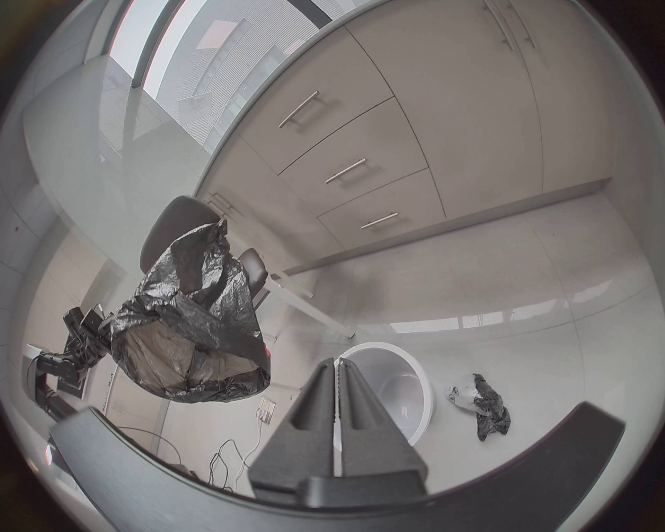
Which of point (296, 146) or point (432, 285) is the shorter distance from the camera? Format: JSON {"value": "point (296, 146)"}
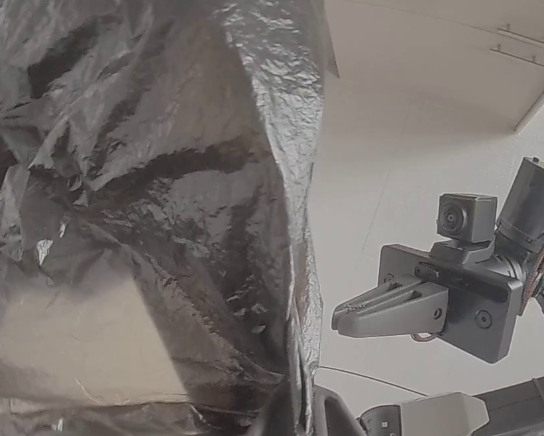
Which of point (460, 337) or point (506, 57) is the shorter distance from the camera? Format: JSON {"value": "point (460, 337)"}
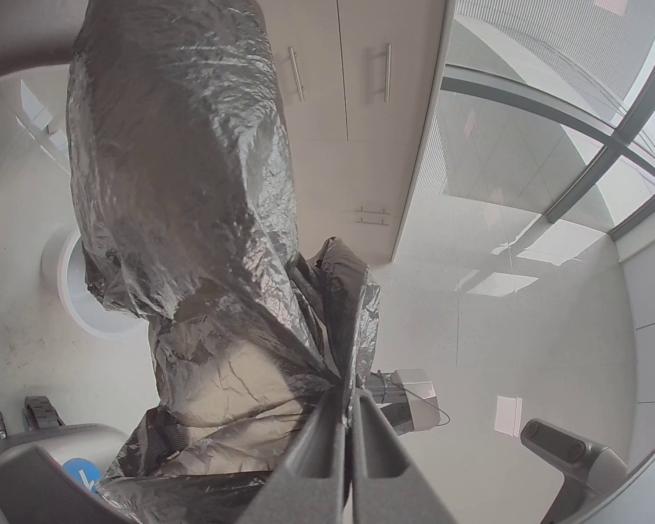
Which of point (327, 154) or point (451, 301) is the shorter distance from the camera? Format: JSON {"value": "point (327, 154)"}
